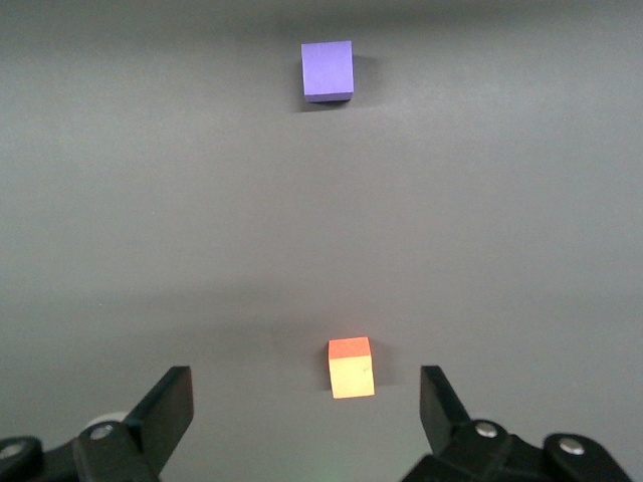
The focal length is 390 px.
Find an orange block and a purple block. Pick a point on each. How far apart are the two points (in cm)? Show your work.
Orange block: pixel (351, 368), depth ≈ 55.2 cm
Purple block: pixel (328, 70), depth ≈ 47.3 cm
Gap in the image plane ≈ 39.0 cm
Depth gap = 55.2 - 47.3 = 7.9 cm
Distance = sqrt(gap in the image plane^2 + depth gap^2) = sqrt(39.0^2 + 7.9^2) = 39.8 cm
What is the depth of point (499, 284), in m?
0.58
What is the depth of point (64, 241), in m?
0.58
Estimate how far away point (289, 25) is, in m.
0.52
